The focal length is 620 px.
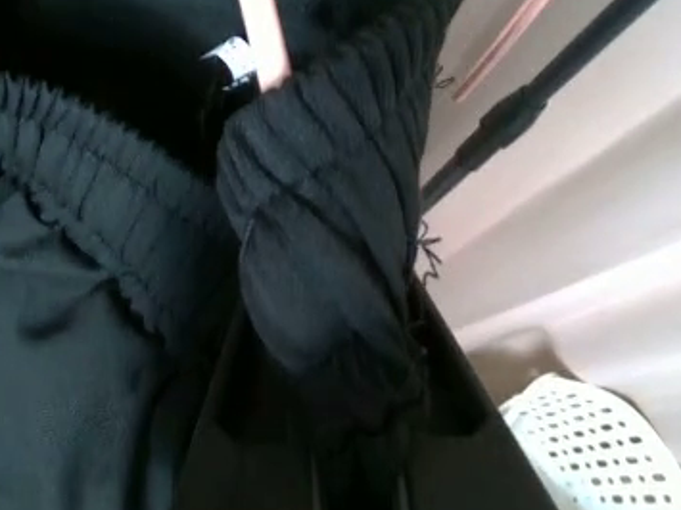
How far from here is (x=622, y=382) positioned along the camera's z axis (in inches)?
39.06

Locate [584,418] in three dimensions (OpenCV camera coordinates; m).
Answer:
(0.410, 0.279, 1.080)

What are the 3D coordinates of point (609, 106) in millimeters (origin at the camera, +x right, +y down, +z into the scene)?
(298, -166, 723)

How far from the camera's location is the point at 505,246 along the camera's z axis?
97.6 centimetres

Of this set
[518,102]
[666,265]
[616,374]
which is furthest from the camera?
[616,374]

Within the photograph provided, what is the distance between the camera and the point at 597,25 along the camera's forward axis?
1.316 ft

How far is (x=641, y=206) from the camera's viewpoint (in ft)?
2.465

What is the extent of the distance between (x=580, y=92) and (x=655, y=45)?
0.317 feet

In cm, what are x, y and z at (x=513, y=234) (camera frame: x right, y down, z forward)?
(25.5, -2.9, 95.3)

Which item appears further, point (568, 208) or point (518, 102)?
point (568, 208)

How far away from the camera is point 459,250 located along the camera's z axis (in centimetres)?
109.0

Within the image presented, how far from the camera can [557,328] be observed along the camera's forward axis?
3.325ft

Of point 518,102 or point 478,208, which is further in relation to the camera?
point 478,208

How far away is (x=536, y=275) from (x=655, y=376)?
230 millimetres

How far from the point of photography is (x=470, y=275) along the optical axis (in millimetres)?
1066

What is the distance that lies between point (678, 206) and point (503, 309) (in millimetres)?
356

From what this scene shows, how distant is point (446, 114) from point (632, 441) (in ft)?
2.032

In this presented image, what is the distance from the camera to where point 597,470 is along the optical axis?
3.669ft

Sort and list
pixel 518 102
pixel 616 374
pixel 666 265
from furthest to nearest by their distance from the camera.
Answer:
pixel 616 374
pixel 666 265
pixel 518 102

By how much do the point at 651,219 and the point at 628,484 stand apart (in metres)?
0.563

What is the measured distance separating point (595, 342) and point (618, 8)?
2.260 feet

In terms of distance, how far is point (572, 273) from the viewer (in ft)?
2.855
